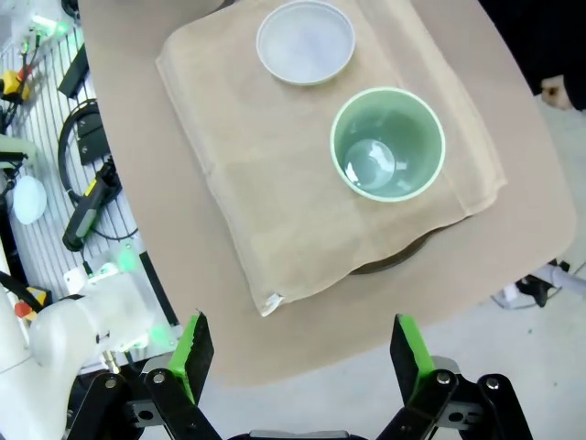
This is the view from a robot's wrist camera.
- depth check: the spot at pixel (259, 404) beyond the spot at pixel (132, 84)?
= Yep
- How far apart are the spot at pixel (235, 251) and the spot at pixel (132, 84) in real space, point to point? Give it in cm. Leave out the unit.
= 30.3
- For the spot at pixel (222, 302) and the spot at pixel (201, 350), whose distance to the camera is larger?
= spot at pixel (222, 302)
- Which object has the greater depth, the spot at pixel (113, 341) or the spot at pixel (233, 105)?
= spot at pixel (113, 341)
- Check: the spot at pixel (235, 251) nearer than 20 centimetres to camera?
= Nope
- Based on this photo, what's the distance between the spot at pixel (233, 105) and the spot at pixel (113, 341)? Give it in cm. Leave out the unit.
= 43.1
- What's the as-the-crow-flies distance from the spot at pixel (259, 404) to the spot at pixel (222, 302)? Give it in cm. Leave out the unit.
= 109.9
